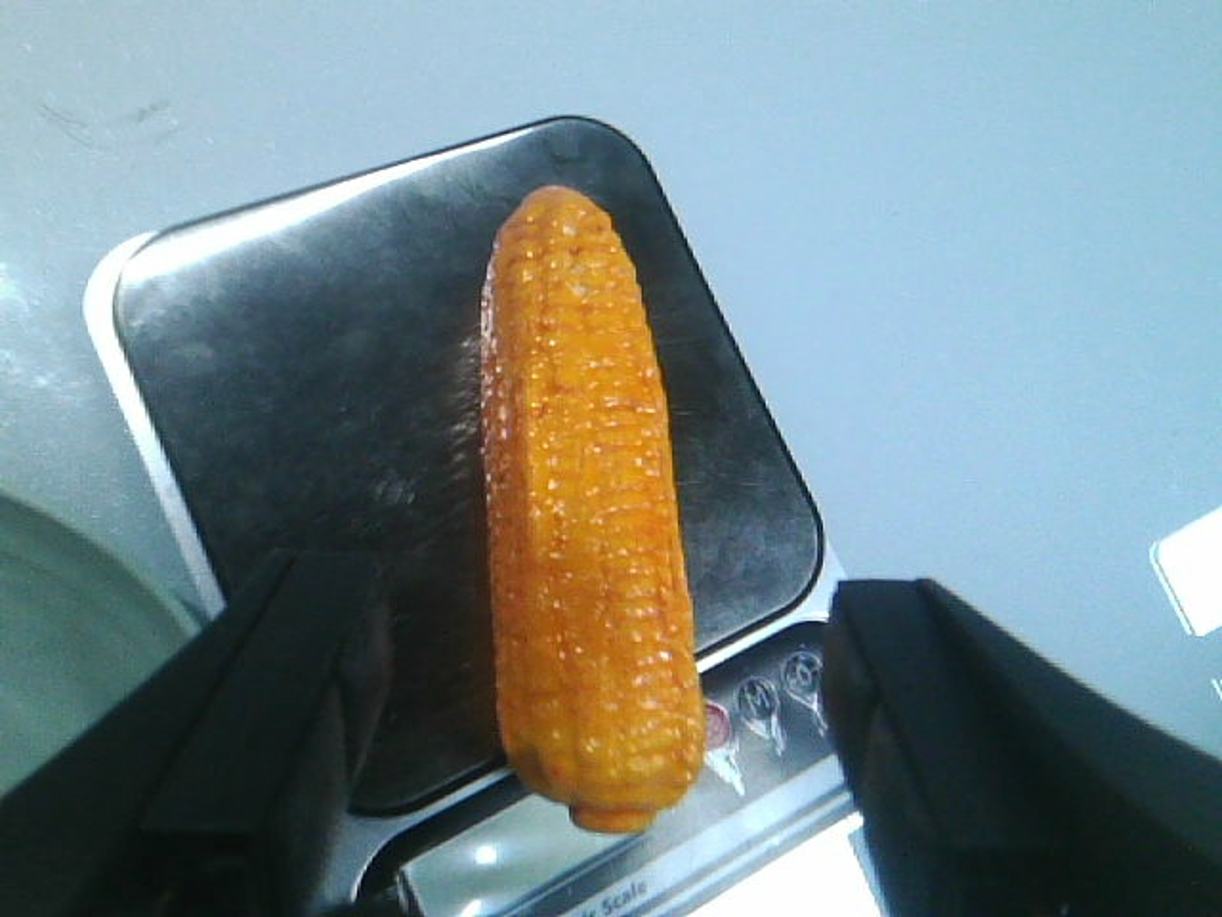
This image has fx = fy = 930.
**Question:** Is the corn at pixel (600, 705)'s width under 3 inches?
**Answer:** yes

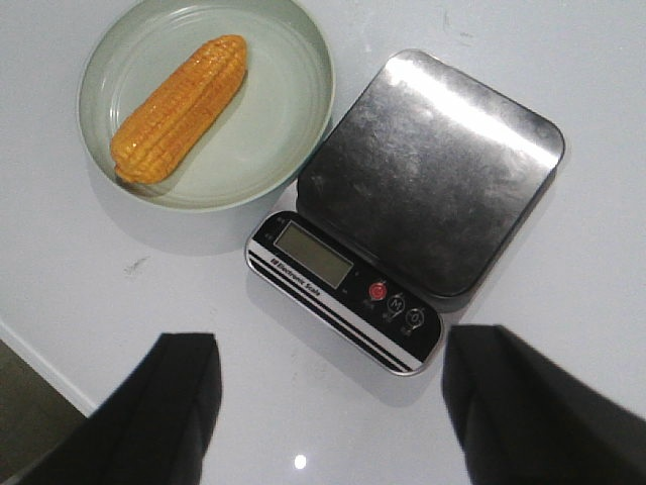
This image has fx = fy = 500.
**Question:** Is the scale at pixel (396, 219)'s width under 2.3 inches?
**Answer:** no

